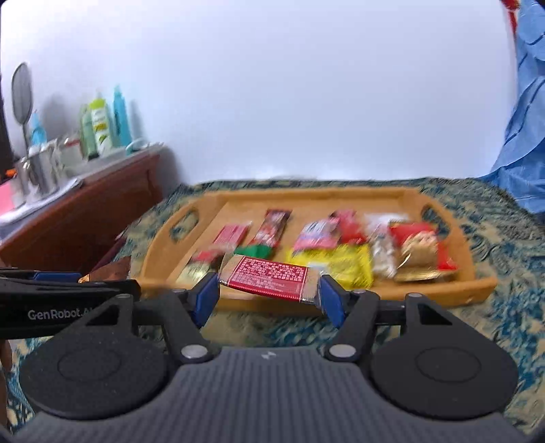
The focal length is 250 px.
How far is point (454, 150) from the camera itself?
52.7cm

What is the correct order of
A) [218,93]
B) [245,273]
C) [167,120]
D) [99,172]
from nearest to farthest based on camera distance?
[245,273] < [99,172] < [218,93] < [167,120]

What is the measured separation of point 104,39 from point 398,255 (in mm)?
939

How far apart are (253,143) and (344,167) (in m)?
0.238

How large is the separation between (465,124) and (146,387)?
0.759m

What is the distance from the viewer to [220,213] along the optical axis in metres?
0.411

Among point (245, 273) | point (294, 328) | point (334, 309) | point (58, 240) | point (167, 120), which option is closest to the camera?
point (334, 309)

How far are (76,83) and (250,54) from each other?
642 millimetres

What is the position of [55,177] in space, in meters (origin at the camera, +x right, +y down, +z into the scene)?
(-0.428, -0.079, 0.369)

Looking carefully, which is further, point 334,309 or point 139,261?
point 139,261

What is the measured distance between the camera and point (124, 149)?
496 millimetres

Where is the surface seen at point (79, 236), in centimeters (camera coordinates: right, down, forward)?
(-33.6, 3.4, 35.8)

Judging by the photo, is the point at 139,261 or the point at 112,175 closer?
the point at 139,261

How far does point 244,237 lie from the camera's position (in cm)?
33.3

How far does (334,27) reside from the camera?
1.504 feet

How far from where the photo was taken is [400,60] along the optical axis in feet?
1.521

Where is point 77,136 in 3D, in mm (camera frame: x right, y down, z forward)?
(-562, -237, 559)

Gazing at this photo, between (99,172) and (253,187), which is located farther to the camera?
(253,187)

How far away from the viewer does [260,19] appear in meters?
0.477

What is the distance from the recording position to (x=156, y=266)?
26.3 centimetres

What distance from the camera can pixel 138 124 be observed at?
2.131 feet

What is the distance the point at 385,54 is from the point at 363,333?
629 millimetres

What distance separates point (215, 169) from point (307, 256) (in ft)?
1.611
